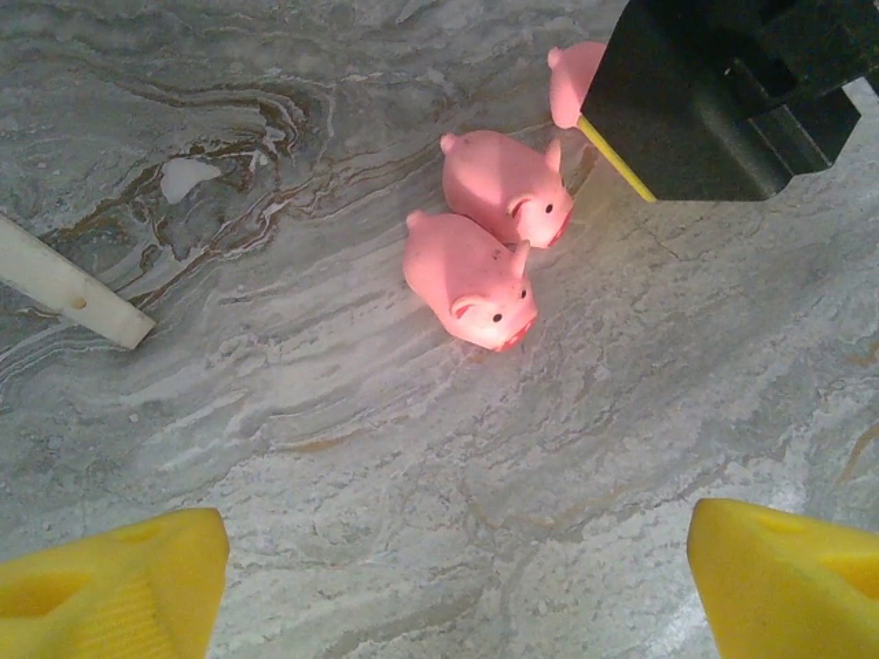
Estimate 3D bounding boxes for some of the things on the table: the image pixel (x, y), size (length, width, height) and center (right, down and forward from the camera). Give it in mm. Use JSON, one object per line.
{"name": "pink pig toy", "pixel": [480, 290], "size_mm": [48, 31, 26], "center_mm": [8, -13, 172]}

